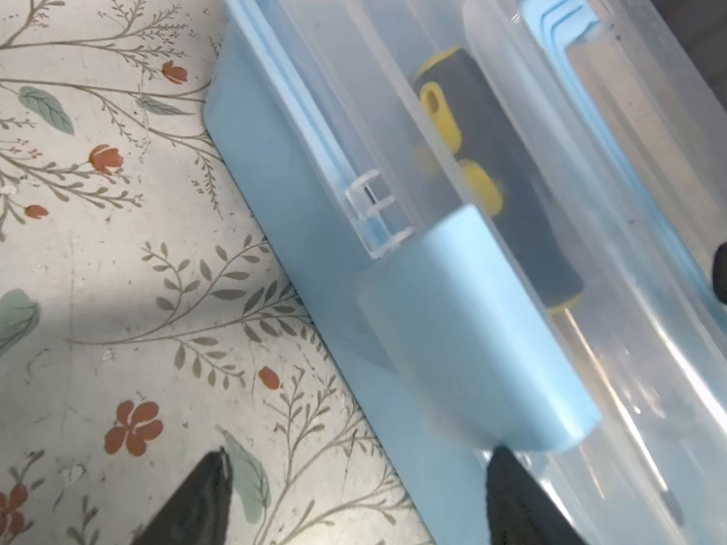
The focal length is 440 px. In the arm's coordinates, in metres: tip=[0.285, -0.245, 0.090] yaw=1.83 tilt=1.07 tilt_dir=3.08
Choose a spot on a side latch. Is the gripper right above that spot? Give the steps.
Side latch: at (474, 328)
Where the gripper would land: (243, 485)
Error right in the image ≈ 0.013 m
Error up in the image ≈ 0.025 m
Image right, in the arm's axes = (cos(yaw), sin(yaw)) = (cos(1.83), sin(1.83)) = (-0.256, 0.967)
Image up, in the arm's axes = (-sin(yaw), cos(yaw)) = (-0.967, -0.256)
Move = error right × image right + error up × image up = 0.013 × (-0.256, 0.967) + 0.025 × (-0.967, -0.256) = (-0.028, 0.006) m
Target = tip + move = (0.285, -0.245) + (-0.028, 0.006) = (0.257, -0.239) m
Length of the move = √((-0.028)² + 0.006²) = 0.029 m
Lined up (within 0.02 m)? 0.029 ≥ 0.02, so no
